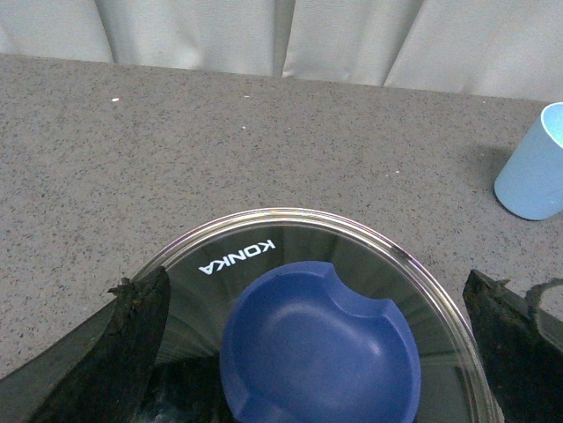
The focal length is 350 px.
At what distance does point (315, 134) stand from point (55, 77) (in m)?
0.284

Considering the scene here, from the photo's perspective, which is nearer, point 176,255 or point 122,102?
point 176,255

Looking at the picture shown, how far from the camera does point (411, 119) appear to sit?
39.1cm

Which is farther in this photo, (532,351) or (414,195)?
(414,195)

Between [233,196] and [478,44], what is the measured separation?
12.25 inches

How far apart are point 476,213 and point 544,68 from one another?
0.730ft

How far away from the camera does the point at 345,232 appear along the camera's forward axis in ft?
0.595

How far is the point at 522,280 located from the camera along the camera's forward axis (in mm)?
285

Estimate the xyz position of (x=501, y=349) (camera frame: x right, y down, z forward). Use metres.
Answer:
(0.053, 0.032, 0.084)

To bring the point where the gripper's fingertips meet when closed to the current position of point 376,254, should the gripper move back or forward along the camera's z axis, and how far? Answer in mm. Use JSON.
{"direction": "forward", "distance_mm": 74}

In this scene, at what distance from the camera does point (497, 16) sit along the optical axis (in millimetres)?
345

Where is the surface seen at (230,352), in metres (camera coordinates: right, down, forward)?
(-0.014, 0.038, 0.098)

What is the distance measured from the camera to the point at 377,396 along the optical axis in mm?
100

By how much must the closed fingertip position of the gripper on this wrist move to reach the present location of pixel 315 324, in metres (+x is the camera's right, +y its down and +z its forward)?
(0.000, 0.015, 0.008)

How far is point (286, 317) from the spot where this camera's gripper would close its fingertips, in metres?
0.018

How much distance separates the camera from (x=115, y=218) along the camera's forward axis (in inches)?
10.99

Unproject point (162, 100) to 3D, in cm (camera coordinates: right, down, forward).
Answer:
(-12.5, -12.3, 36.8)

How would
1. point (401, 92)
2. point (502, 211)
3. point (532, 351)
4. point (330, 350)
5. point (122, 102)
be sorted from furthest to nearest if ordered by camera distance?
point (401, 92), point (122, 102), point (502, 211), point (330, 350), point (532, 351)

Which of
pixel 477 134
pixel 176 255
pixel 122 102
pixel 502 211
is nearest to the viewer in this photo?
pixel 176 255

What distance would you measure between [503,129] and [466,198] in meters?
0.131

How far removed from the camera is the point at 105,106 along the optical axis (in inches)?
13.97

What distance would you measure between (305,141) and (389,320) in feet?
0.884

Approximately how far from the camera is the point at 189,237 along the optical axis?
0.167 m

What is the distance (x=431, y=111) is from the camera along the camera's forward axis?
40.3cm

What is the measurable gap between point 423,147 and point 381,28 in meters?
0.135

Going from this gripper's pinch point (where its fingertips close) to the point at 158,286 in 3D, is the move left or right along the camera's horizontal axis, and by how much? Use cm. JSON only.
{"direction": "left", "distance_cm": 4.2}

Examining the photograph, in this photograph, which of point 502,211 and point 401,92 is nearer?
point 502,211
